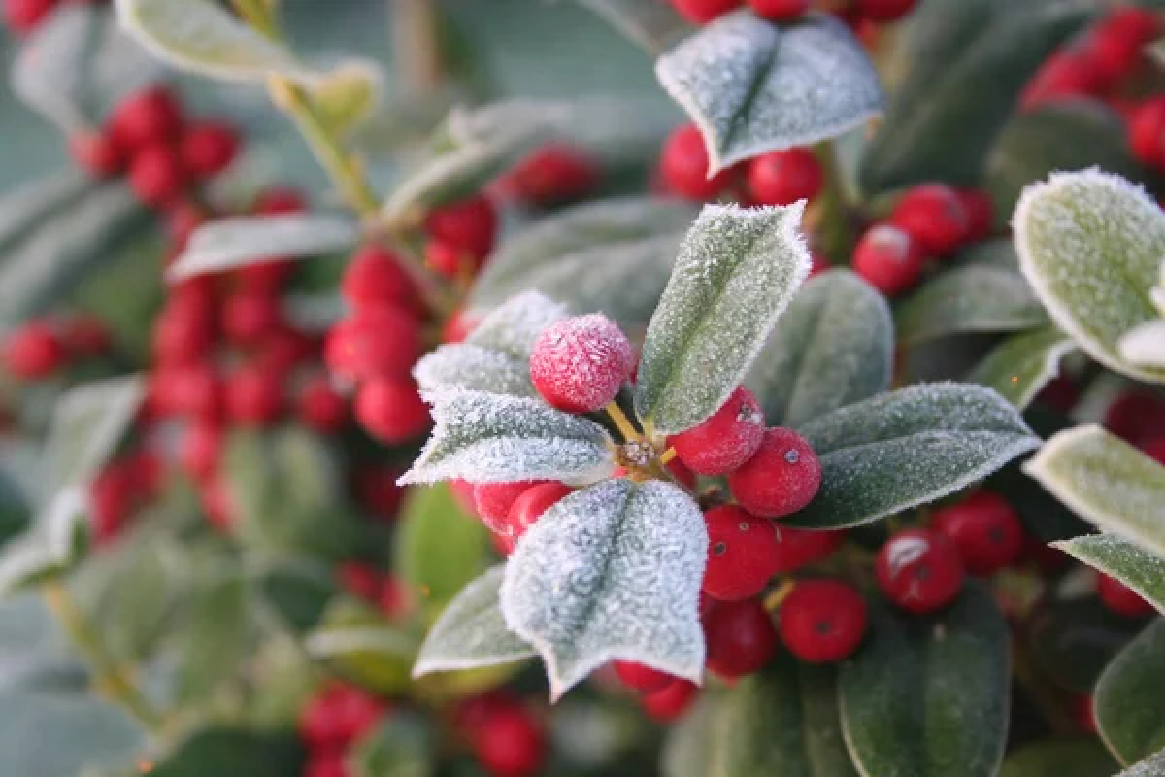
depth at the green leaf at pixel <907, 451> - 0.177 m
